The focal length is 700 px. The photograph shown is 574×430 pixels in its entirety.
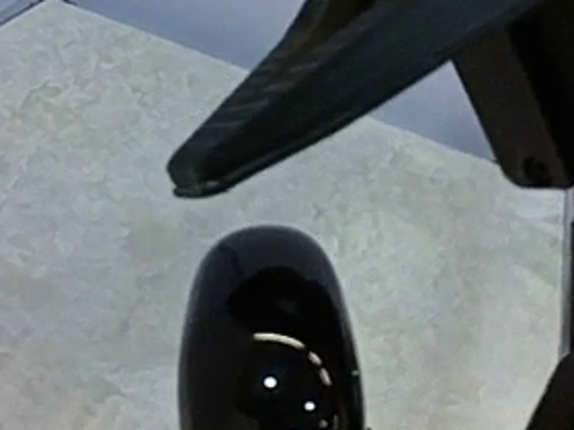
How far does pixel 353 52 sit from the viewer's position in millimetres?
86

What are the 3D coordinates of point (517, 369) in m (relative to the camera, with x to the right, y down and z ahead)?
(0.194, 0.135, 0.565)

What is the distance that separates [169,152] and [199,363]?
1.996 feet

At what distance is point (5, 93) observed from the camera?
68.8 cm

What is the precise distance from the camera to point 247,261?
9.8cm

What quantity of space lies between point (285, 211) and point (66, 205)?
0.201 metres

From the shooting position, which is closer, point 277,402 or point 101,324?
point 277,402

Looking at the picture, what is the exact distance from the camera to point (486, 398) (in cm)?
53.6

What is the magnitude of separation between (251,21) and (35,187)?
0.388 metres

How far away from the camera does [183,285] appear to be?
56.0cm

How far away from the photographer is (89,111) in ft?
2.296

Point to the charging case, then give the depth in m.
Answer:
(275, 414), 0.081 m

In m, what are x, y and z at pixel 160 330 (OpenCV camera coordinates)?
(-0.095, 0.089, 0.522)

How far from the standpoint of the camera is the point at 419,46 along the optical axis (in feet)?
0.278

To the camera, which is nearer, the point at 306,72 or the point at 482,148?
the point at 306,72

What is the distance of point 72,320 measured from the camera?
0.508 meters

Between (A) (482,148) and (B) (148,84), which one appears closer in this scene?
(B) (148,84)
